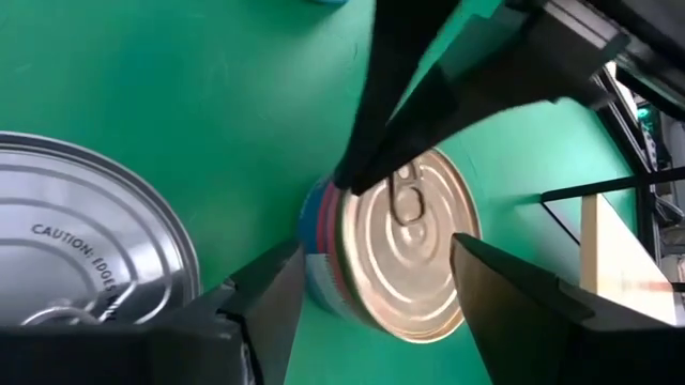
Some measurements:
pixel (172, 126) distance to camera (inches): 5.4
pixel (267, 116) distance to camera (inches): 6.4
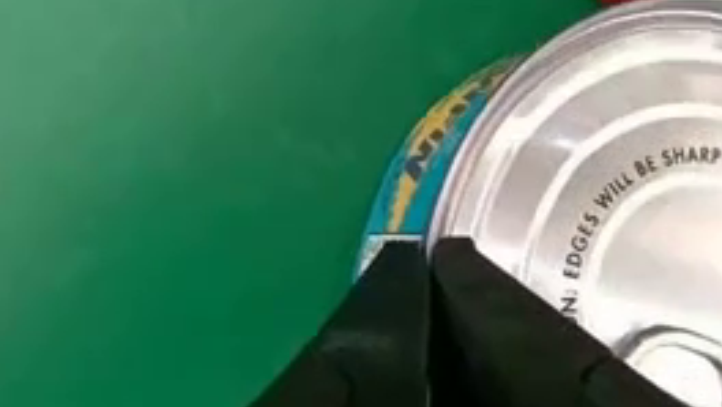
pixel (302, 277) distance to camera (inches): 5.3
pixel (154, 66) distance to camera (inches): 5.1
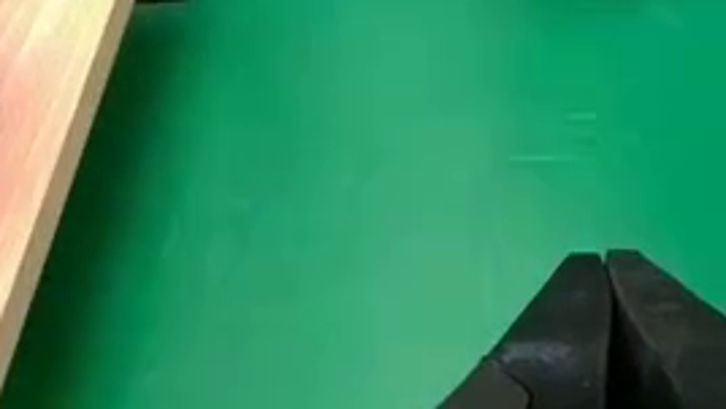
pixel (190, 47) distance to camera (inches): 16.1
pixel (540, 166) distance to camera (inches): 13.1
